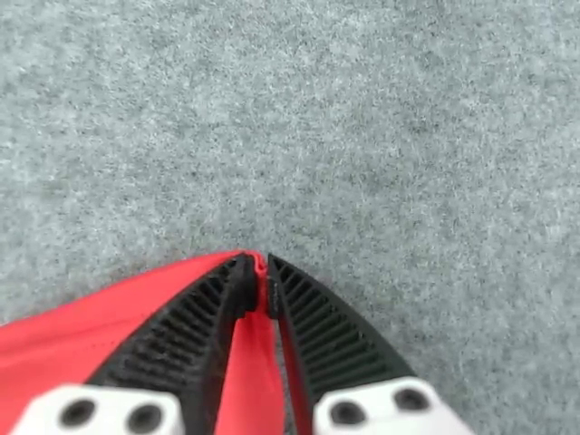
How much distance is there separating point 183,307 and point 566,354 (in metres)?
0.149

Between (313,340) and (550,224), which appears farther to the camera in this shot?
(550,224)

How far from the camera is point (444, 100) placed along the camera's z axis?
17.2cm

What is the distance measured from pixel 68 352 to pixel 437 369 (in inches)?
5.05

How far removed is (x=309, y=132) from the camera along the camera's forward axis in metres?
0.164

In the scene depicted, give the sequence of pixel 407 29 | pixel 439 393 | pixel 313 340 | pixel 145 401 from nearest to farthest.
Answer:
pixel 145 401 → pixel 313 340 → pixel 439 393 → pixel 407 29

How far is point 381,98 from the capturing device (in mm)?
170

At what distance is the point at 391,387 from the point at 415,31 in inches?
5.94

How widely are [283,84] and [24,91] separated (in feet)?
0.320

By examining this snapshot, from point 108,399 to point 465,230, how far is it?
13.9 cm

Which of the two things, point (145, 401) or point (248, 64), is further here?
point (248, 64)

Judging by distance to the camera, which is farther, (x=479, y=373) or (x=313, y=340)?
(x=479, y=373)

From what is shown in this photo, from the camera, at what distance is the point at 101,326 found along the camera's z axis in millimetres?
135

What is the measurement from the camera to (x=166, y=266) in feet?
0.468

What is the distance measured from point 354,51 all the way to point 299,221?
0.248ft

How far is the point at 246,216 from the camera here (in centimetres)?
15.6

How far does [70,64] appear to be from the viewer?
157mm

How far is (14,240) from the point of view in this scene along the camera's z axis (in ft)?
0.478

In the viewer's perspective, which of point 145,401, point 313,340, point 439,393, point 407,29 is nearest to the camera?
point 145,401

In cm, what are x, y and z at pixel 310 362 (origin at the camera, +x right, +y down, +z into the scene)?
(0.6, 3.3, 9.1)

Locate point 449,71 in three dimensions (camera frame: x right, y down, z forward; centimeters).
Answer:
(6.9, -5.9, 17.4)

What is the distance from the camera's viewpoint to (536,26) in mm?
182

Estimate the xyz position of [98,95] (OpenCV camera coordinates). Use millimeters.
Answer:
(-71, -44, 157)
